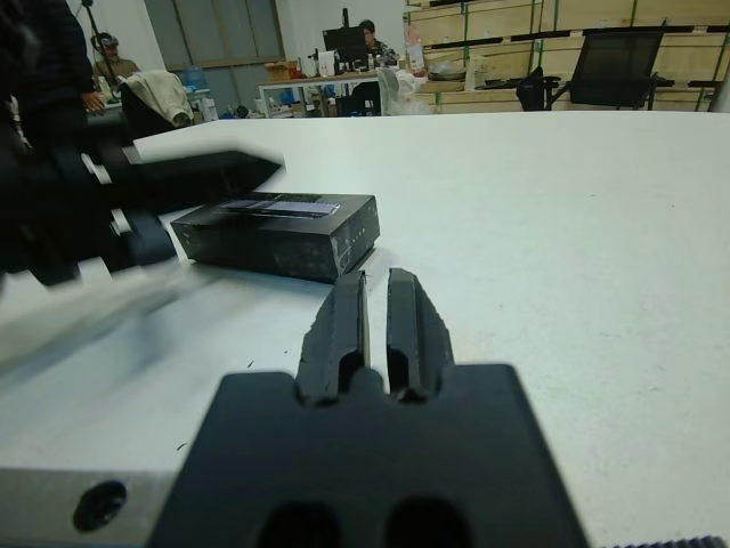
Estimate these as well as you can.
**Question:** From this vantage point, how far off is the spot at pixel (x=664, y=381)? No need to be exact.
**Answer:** Roughly 11 cm.

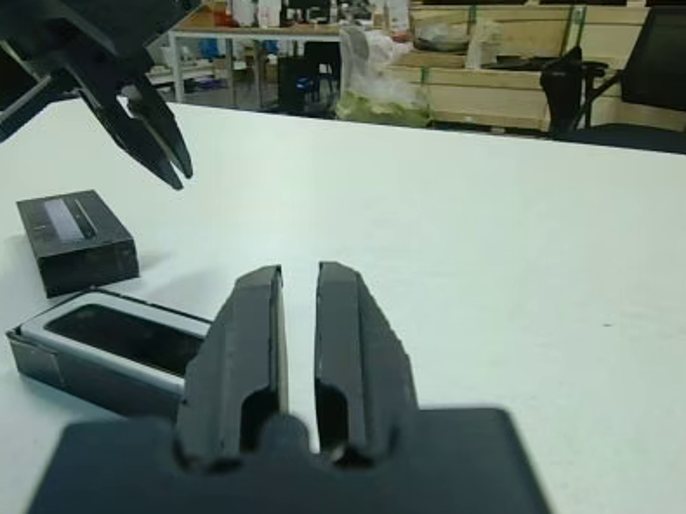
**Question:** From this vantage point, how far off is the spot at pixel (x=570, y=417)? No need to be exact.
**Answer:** Roughly 21 cm.

